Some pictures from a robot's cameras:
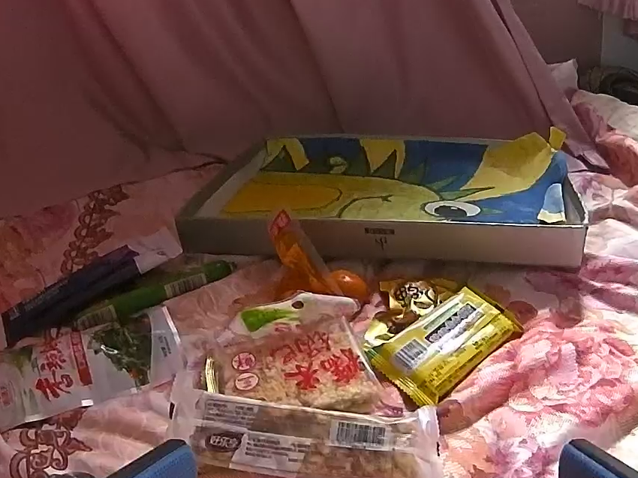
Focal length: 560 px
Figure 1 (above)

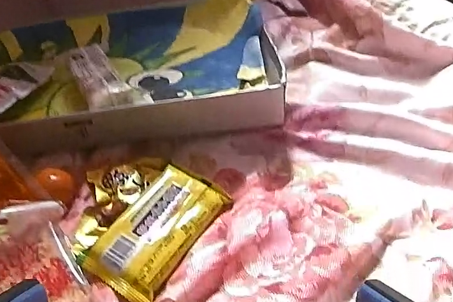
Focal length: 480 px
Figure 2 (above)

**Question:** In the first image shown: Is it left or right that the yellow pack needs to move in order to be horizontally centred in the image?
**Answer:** Left.

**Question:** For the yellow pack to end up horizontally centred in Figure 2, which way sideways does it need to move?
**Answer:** Right.

